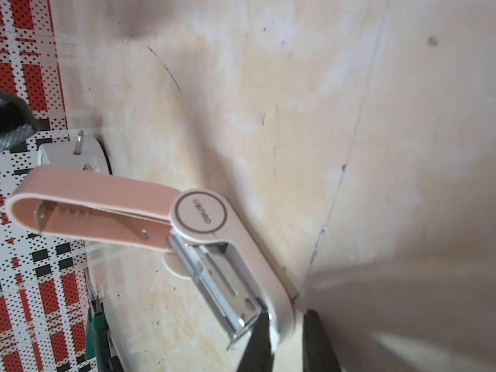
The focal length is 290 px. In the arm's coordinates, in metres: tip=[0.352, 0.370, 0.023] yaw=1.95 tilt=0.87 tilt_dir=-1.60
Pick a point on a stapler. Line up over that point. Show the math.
Stapler: at (67, 202)
Spot straight below the gripper: (302, 317)
Gap right in the picture ≈ -0.064 m
Gap up in the picture ≈ 0.037 m
Picture right, in the arm's axes = (cos(yaw), sin(yaw)) = (cos(1.95), sin(1.95)) = (-0.370, 0.929)
Picture up, in the arm's axes = (-sin(yaw), cos(yaw)) = (-0.929, -0.370)
Move = gap right · picture right + gap up · picture up = -0.064 · (-0.370, 0.929) + 0.037 · (-0.929, -0.370) = (-0.011, -0.073) m
Target = tip + move = (0.352, 0.370) + (-0.011, -0.073) = (0.341, 0.297) m
Distance to move = √((-0.011)² + (-0.073)²) = 0.074 m
Lined up already (within 0.02 m)? 0.074 ≥ 0.02, so no
